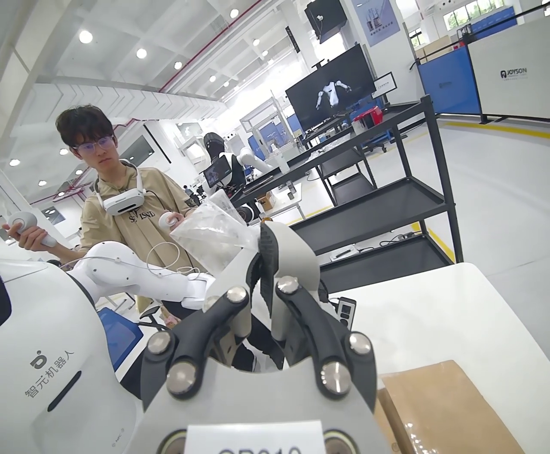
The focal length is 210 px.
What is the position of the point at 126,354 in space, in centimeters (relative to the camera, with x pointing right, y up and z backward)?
(-83.9, -74.4, -118.1)

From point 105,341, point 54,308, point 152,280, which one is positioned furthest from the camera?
point 152,280

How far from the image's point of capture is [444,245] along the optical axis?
1.288 metres

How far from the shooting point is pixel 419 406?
0.255m

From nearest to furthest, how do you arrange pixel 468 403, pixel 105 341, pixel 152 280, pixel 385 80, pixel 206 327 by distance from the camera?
pixel 206 327, pixel 468 403, pixel 105 341, pixel 152 280, pixel 385 80

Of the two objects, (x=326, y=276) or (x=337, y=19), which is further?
(x=337, y=19)

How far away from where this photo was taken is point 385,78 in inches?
101.20

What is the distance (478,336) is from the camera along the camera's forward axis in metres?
0.420

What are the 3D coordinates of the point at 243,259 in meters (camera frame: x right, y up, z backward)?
(-0.013, -0.017, -0.108)

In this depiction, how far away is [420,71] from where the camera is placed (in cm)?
281.8

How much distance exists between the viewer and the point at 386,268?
0.915 metres

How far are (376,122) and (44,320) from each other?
0.927m

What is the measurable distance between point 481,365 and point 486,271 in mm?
1010

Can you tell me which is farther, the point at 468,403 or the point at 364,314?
the point at 364,314

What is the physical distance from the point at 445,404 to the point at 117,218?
1095 mm

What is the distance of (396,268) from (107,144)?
1306mm

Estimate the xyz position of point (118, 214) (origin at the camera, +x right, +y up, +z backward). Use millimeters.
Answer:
(-625, 55, -840)

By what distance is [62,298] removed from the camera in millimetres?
336

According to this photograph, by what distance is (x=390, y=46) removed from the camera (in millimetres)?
2668

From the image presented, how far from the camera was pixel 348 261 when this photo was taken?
1.084m

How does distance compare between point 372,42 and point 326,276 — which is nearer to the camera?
point 326,276

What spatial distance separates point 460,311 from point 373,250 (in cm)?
54.7

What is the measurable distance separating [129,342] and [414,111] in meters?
1.757
